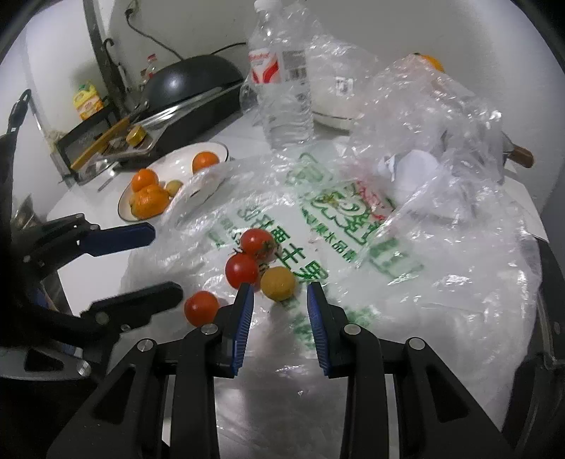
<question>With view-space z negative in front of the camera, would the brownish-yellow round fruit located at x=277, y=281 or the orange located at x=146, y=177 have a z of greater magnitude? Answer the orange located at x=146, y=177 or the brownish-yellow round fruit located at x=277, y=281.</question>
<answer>The orange.</answer>
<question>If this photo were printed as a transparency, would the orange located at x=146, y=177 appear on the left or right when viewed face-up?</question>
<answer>Left.</answer>
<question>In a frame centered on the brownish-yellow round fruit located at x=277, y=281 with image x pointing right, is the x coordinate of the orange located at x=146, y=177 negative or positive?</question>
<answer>Negative.</answer>
